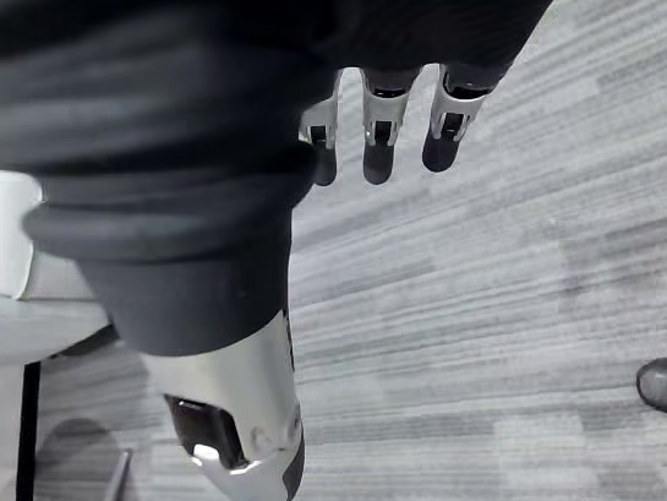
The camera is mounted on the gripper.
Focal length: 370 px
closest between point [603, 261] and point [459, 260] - Point [603, 261]
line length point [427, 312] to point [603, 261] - 25.2 cm
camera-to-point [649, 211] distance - 48.7 cm
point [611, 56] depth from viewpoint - 53.9 cm
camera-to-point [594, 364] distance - 48.7 cm
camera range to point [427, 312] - 60.8 cm
